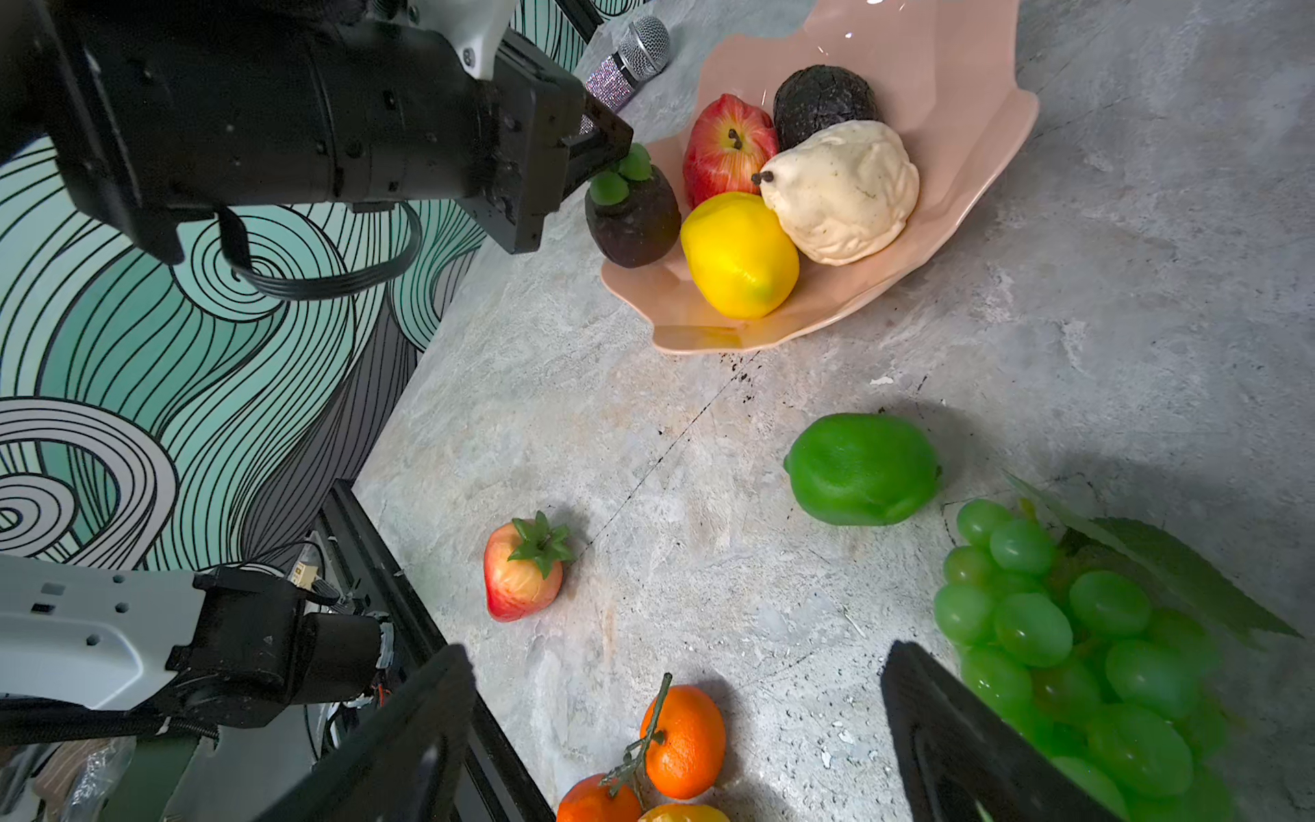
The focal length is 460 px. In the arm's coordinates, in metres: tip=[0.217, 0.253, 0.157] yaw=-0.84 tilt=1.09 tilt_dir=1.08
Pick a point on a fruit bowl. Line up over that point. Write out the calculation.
Fruit bowl: pixel (929, 53)
Going straight down, the gripper lands at: (863, 676)
Gap right in the image: about 0.107 m
Gap up in the image: about 0.288 m
Image right, in the arm's axes = (cos(yaw), sin(yaw)) = (cos(-0.84), sin(-0.84)) = (0.667, -0.745)
Image up, in the arm's axes = (-sin(yaw), cos(yaw)) = (0.745, 0.667)
Move = gap right * image right + gap up * image up = 0.107 * (0.667, -0.745) + 0.288 * (0.745, 0.667) = (0.286, 0.112) m
Goal = tip + move = (0.217, 0.253) + (0.286, 0.112) = (0.503, 0.365) m
Distance to move = sqrt(0.286^2 + 0.112^2) = 0.307 m
Lined up already (within 0.02 m)? 0.307 >= 0.02, so no
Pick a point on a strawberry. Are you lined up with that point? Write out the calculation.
Strawberry: pixel (527, 552)
Going straight down, the gripper lands at: (863, 676)
Gap right in the image: about -0.188 m
Gap up in the image: about 0.069 m
Image right, in the arm's axes = (cos(yaw), sin(yaw)) = (cos(-0.84), sin(-0.84)) = (0.667, -0.745)
Image up, in the arm's axes = (-sin(yaw), cos(yaw)) = (0.745, 0.667)
Move = gap right * image right + gap up * image up = -0.188 * (0.667, -0.745) + 0.069 * (0.745, 0.667) = (-0.074, 0.186) m
Goal = tip + move = (0.217, 0.253) + (-0.074, 0.186) = (0.143, 0.439) m
Distance to move = sqrt((-0.074)^2 + 0.186^2) = 0.200 m
Lined up (within 0.02 m)? 0.200 >= 0.02, so no
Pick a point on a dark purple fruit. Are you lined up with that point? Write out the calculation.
Dark purple fruit: pixel (637, 227)
Going straight down, the gripper lands at: (863, 676)
Gap right in the image: about -0.066 m
Gap up in the image: about 0.227 m
Image right, in the arm's axes = (cos(yaw), sin(yaw)) = (cos(-0.84), sin(-0.84)) = (0.667, -0.745)
Image up, in the arm's axes = (-sin(yaw), cos(yaw)) = (0.745, 0.667)
Move = gap right * image right + gap up * image up = -0.066 * (0.667, -0.745) + 0.227 * (0.745, 0.667) = (0.125, 0.201) m
Goal = tip + move = (0.217, 0.253) + (0.125, 0.201) = (0.342, 0.454) m
Distance to move = sqrt(0.125^2 + 0.201^2) = 0.237 m
Lined up (within 0.02 m)? 0.237 >= 0.02, so no
